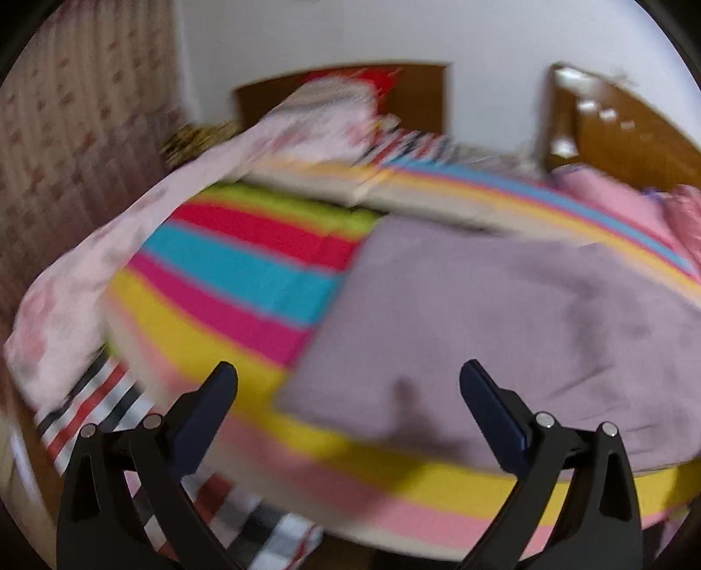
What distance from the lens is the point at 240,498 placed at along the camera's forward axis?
12.9 cm

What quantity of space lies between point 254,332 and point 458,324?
0.549 feet

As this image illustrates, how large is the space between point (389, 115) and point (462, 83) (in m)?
0.49

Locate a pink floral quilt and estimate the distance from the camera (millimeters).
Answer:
[131, 245], 501 millimeters

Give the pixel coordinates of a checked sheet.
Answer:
(101, 394)

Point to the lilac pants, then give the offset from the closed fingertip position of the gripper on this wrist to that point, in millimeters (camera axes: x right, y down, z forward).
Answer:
[495, 333], offset (111, -2, 54)

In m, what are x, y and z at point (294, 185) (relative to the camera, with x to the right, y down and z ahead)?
(-0.089, -0.170, 0.419)

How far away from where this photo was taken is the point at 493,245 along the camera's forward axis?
23.7cm

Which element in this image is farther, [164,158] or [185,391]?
[164,158]

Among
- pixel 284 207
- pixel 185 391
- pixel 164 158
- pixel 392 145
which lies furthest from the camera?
pixel 164 158

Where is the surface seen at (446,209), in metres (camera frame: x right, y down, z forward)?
(0.135, -0.112, 0.351)

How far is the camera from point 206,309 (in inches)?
9.72

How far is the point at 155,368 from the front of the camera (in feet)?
0.67

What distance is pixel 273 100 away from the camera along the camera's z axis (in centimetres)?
148.8

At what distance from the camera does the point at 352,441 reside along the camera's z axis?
0.16m

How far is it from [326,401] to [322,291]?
10.9cm

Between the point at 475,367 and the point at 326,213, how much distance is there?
296 millimetres

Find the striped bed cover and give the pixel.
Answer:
(246, 280)

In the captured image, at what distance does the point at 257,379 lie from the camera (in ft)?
0.63

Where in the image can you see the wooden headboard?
[621, 136]

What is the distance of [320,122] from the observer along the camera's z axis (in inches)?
41.37

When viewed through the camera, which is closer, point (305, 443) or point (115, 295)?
point (305, 443)
